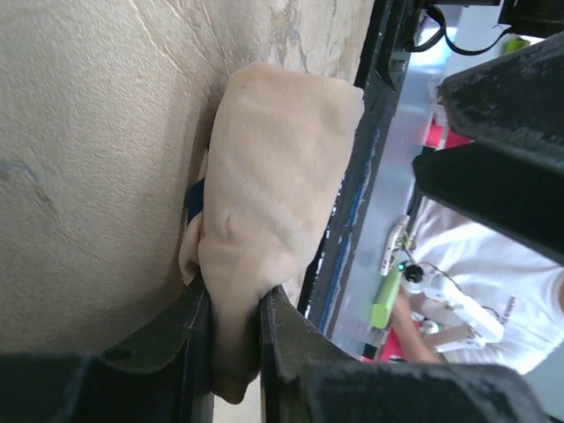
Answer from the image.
How far back from the lens is point 434,97? Tell me briefly.
The distance from the camera to point 434,97 is 717 millimetres.
Is the distance from the camera to point 499,349 greater than the distance to point 489,174?
Yep.
How far from the camera would you say point 266,111 is? Tell me briefly.
Point 266,111 sits 113 millimetres from the camera.
How far does point 58,346 lie from the point of view of this shot? Tell me briefly.
Point 58,346 lies at roughly 94 millimetres from the camera.
